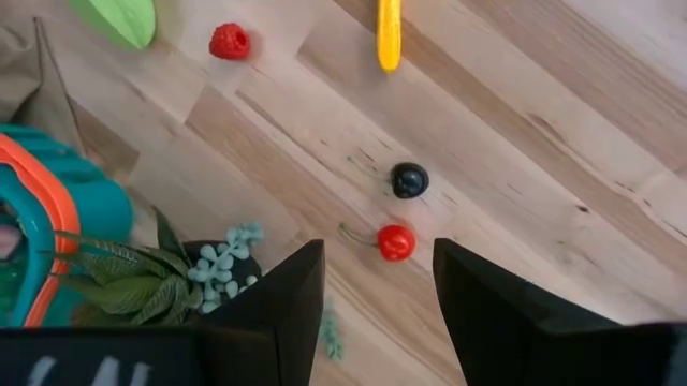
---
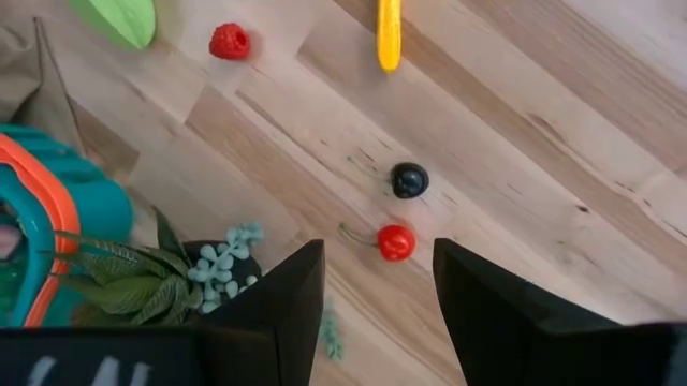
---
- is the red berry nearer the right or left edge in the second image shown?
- left
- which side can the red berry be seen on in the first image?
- left
